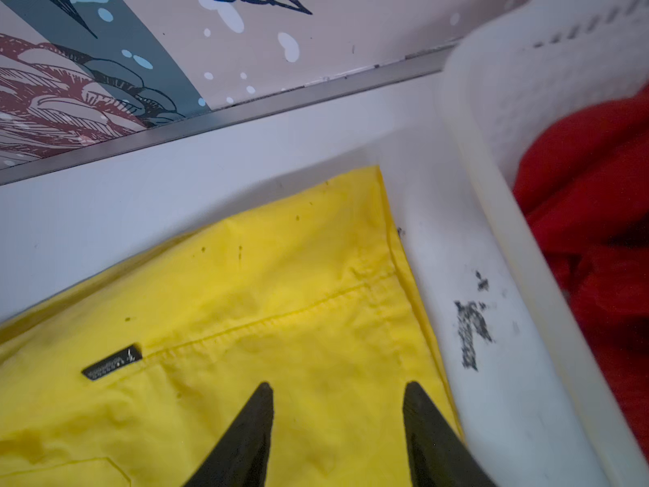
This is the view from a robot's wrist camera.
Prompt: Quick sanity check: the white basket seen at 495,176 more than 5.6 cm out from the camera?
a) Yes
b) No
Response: a

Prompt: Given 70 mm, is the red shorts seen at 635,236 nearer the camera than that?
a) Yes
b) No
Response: b

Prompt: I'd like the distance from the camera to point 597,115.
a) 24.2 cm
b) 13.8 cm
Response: b

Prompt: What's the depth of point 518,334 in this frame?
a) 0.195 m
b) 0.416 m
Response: a

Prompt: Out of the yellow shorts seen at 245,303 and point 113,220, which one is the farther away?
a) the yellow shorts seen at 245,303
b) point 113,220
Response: b

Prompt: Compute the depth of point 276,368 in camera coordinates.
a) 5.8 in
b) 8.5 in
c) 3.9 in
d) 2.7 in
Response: b

